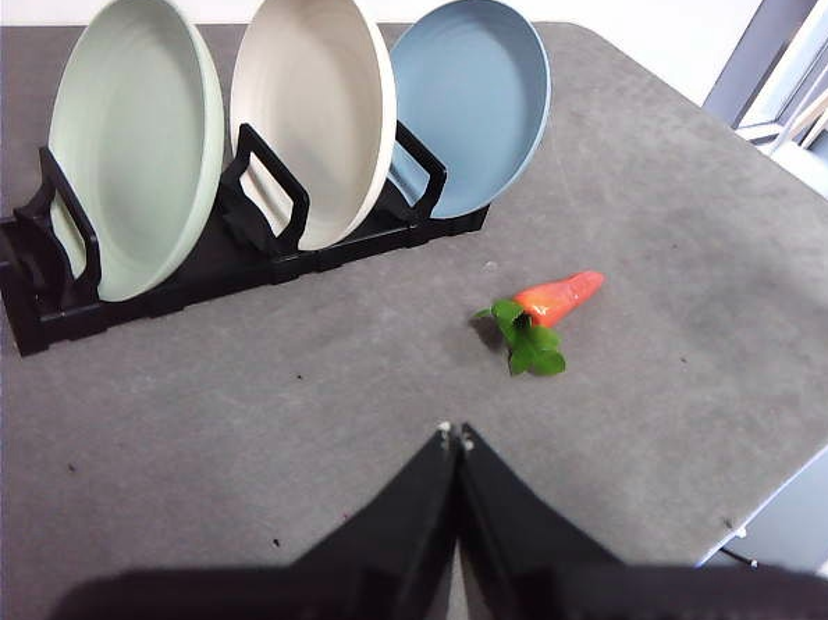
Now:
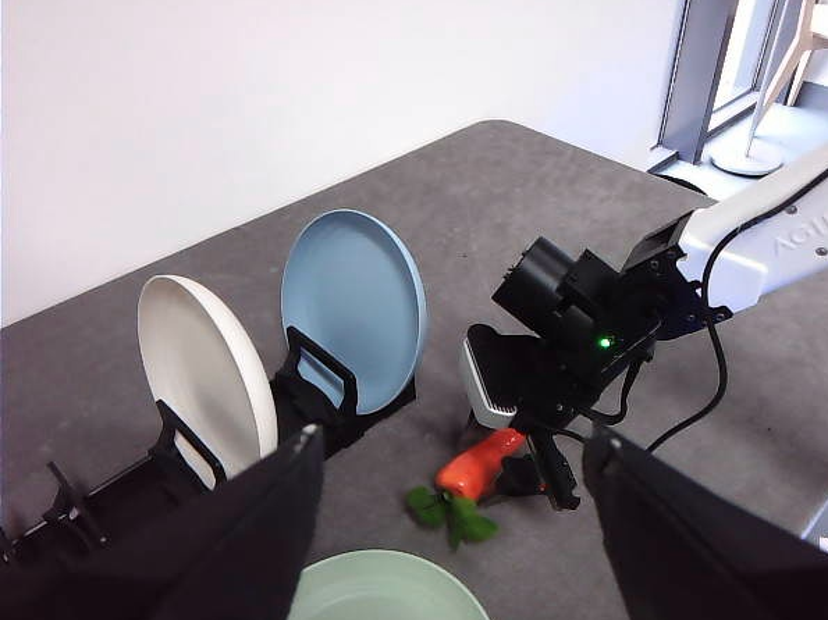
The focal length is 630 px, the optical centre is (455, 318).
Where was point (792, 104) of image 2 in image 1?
[806, 147]
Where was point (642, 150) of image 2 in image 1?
hidden
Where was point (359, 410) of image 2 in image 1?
[434, 214]
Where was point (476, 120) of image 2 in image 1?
[563, 20]
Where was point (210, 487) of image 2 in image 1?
[274, 229]
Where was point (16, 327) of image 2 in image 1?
[65, 28]
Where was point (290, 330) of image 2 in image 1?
hidden
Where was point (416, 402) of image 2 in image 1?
[481, 233]
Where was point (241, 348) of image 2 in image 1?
[386, 67]
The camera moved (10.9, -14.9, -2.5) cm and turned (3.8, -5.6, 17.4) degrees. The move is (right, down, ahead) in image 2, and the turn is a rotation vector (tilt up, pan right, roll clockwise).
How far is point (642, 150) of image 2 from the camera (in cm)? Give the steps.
Same point in image 1: hidden, so can't triangulate
Estimated depth ≈ 198.9 cm
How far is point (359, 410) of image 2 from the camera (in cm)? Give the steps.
Same point in image 1: (434, 214)
Lens distortion: small
Without the rotation = (434, 214) rotated by (-3.8, 5.6, -17.4) degrees = (471, 258)
Shift in y = 258 - 410 = -152 px
Pixels from centre = 258 - 318 = -60 px
Depth = (focal length · move down - pixels from centre · move ahead) / shift = (630 · (-14.9) - (-60) · (-2.5)) / (-152) = (-9387 - 150) / (-152) = -9537 / (-152) = 62.7 cm
